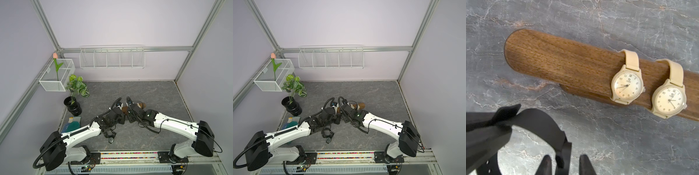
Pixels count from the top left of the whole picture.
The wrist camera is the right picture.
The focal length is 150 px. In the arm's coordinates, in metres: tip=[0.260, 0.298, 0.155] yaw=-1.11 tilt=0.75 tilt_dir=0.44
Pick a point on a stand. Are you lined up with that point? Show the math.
Stand: at (569, 64)
Going straight down, the gripper lands at: (564, 165)
Error right in the picture ≈ 0.006 m
Error up in the picture ≈ 0.084 m
Picture right, in the arm's axes = (cos(yaw), sin(yaw)) = (cos(-1.11), sin(-1.11)) = (0.445, -0.896)
Picture up, in the arm's axes = (-sin(yaw), cos(yaw)) = (0.896, 0.445)
Move = error right × picture right + error up × picture up = 0.006 × (0.445, -0.896) + 0.084 × (0.896, 0.445) = (0.078, 0.032) m
New position = tip + move = (0.260, 0.298) + (0.078, 0.032) = (0.338, 0.330) m
Length of the move = √(0.078² + 0.032²) = 0.084 m
Lined up (within 0.02 m)? 0.084 ≥ 0.02, so no
